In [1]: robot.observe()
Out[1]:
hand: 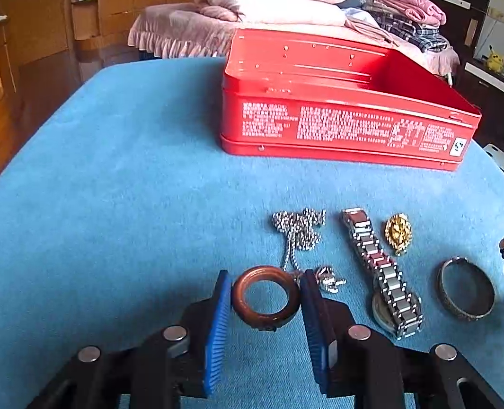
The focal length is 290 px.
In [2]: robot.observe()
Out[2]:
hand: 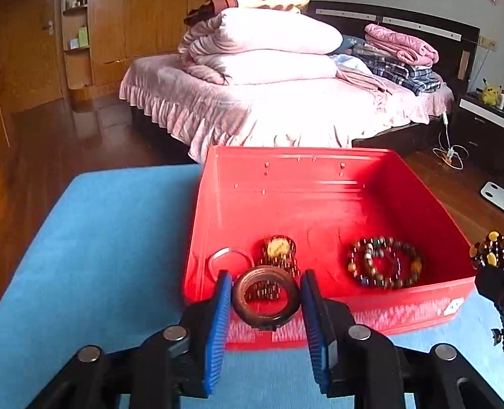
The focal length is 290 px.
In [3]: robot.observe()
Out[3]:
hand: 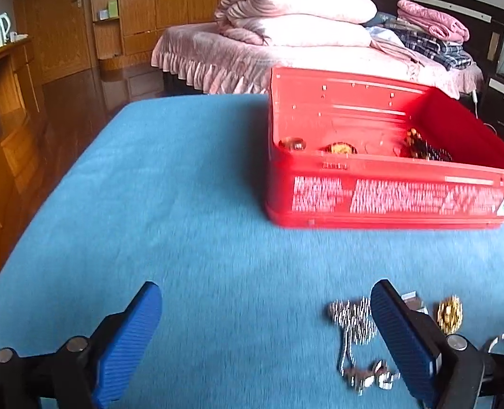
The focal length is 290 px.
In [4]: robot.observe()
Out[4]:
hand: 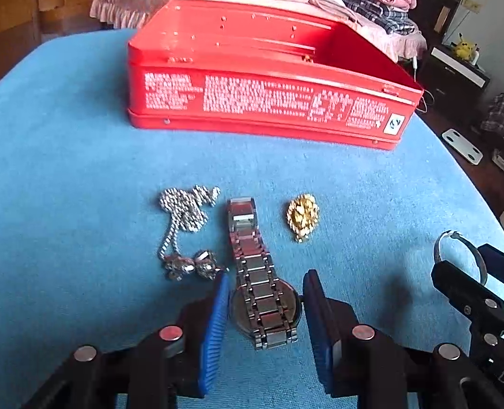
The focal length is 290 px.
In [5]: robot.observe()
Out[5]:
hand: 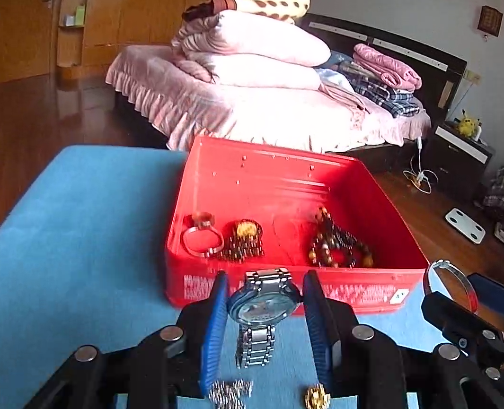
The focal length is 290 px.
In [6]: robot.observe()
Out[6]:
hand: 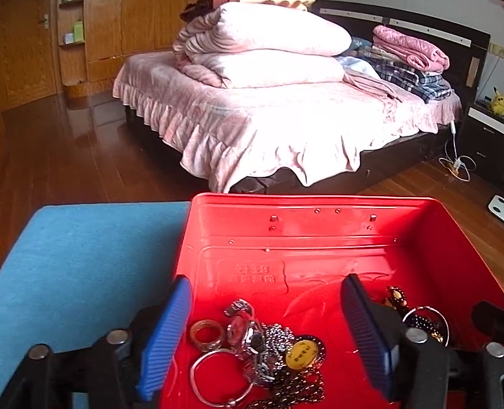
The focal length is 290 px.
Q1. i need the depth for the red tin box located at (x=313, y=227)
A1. 27 centimetres

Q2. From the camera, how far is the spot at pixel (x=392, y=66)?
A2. 140 centimetres

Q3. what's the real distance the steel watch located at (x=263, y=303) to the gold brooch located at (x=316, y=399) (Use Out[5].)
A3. 14 centimetres

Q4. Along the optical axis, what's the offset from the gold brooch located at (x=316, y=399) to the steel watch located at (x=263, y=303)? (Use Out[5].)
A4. -8 centimetres

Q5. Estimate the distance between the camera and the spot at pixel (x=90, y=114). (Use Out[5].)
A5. 187 centimetres

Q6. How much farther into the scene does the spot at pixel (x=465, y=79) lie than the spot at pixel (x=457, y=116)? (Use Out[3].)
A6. 113 centimetres

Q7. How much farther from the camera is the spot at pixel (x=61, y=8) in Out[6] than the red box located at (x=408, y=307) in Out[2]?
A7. 185 centimetres

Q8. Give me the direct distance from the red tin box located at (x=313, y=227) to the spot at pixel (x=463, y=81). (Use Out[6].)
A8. 230 centimetres

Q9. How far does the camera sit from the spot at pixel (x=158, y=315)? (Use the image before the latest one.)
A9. 23 centimetres

